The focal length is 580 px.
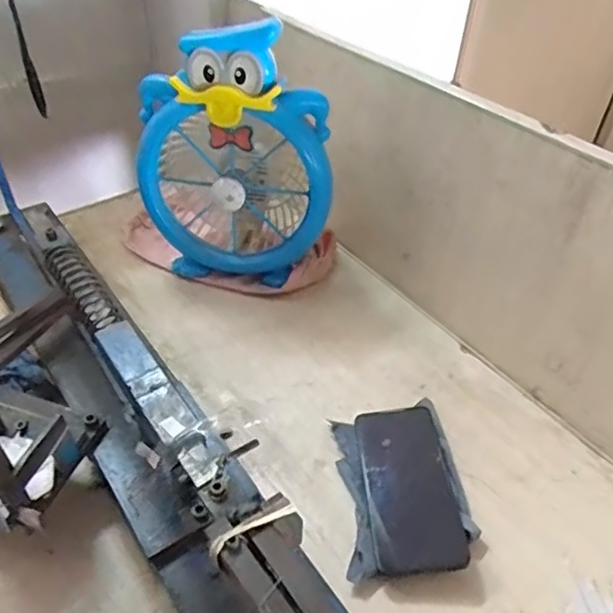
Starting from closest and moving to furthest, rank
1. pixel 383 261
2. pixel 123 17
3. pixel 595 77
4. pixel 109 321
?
pixel 109 321 < pixel 383 261 < pixel 123 17 < pixel 595 77

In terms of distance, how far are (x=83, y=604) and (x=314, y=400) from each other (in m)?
0.278

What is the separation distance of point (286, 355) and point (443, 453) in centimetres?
21.3

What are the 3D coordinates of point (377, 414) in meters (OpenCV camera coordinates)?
(0.073, 0.110, 0.588)

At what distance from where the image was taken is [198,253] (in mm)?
715

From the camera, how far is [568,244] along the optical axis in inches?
20.86

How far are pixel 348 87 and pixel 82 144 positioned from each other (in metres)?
0.708

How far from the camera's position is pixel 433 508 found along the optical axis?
19.54 inches

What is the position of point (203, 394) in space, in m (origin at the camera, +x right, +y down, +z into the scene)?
(-0.108, 0.093, 0.607)

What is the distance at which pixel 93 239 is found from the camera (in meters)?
0.827

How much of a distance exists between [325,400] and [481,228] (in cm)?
24.9

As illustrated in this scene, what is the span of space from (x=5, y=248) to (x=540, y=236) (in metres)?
0.633

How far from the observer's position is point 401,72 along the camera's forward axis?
63.9 cm

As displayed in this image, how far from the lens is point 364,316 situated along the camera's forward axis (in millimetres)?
717

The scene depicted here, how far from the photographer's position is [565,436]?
58.6cm

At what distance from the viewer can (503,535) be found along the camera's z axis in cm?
51.2

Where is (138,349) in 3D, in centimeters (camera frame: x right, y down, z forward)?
(-12.8, 3.3, 44.0)

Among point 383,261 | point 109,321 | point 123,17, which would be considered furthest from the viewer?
point 123,17

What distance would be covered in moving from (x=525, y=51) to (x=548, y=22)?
0.109m

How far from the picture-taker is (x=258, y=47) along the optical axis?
0.580m

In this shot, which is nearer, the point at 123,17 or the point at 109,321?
the point at 109,321

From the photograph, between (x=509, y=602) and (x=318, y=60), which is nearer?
(x=509, y=602)

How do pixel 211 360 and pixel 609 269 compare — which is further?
pixel 211 360
